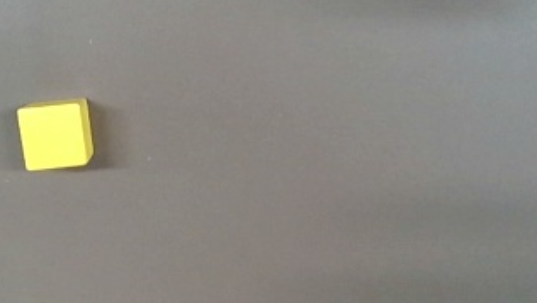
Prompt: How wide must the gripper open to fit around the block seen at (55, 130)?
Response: ~5 centimeters.

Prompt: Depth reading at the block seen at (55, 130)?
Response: ~51 centimeters.

